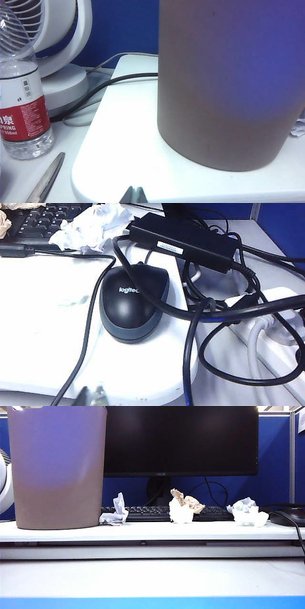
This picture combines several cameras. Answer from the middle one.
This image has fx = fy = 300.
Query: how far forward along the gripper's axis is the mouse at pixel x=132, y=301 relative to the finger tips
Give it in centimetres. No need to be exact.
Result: 13
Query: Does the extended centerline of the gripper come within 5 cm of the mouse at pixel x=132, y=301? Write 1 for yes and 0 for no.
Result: 0
